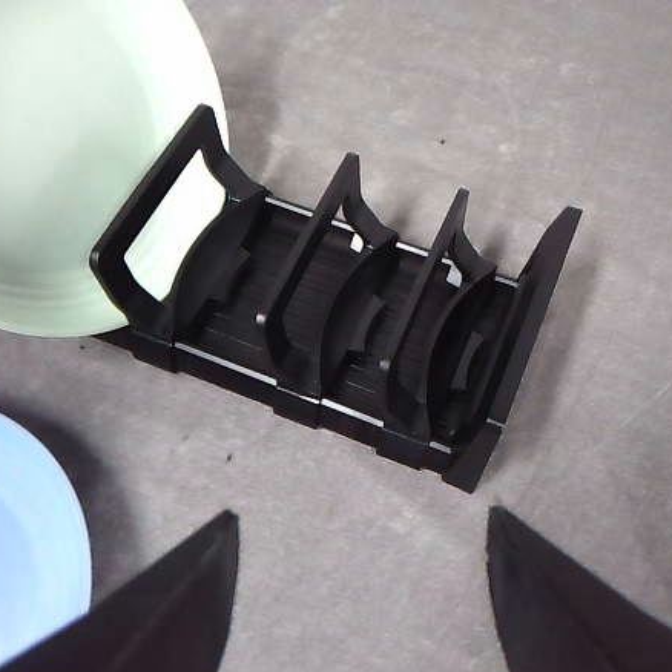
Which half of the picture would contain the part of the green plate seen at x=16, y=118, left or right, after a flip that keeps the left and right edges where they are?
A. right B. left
B.
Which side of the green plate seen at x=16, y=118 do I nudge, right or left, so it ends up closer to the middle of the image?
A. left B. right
A.
